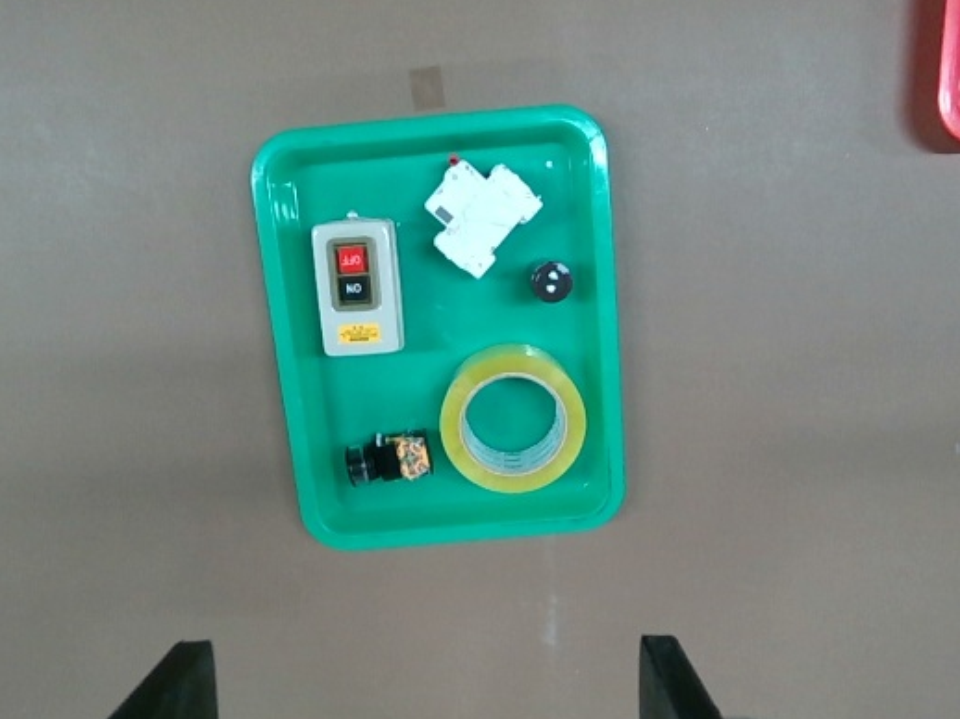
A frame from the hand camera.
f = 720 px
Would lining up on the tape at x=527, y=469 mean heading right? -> Yes.
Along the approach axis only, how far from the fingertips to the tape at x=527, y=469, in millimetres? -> About 397 mm.
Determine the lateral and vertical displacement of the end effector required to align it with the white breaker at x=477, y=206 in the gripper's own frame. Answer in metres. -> Right: 0.010 m, then up: 0.157 m.
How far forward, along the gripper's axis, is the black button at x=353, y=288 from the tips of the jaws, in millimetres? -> About 367 mm.
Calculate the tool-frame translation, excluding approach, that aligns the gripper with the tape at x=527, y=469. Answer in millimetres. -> Right: 49 mm, then down: 43 mm.
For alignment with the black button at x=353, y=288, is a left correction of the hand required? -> Yes.
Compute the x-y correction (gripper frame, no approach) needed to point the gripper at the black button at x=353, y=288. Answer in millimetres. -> Left: 80 mm, then up: 97 mm.
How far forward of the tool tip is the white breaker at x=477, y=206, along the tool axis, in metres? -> About 0.376 m.
